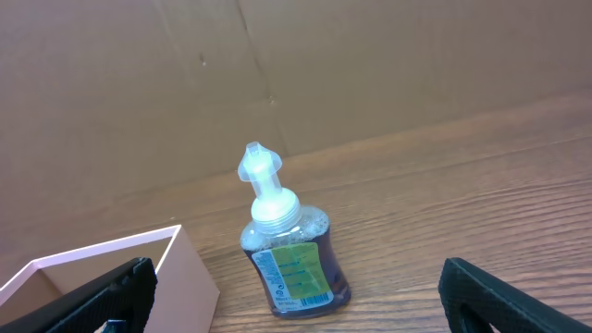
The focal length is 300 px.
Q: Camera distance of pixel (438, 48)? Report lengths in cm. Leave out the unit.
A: 52.8
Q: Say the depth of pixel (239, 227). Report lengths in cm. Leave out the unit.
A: 46.6
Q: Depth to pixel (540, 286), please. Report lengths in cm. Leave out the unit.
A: 25.6
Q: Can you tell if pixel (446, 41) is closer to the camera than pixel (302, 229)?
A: nope
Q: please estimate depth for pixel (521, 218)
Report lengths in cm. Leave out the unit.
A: 32.4
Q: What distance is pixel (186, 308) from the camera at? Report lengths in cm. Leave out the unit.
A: 27.7
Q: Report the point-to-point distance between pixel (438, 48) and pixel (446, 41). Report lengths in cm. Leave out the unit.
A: 1.6
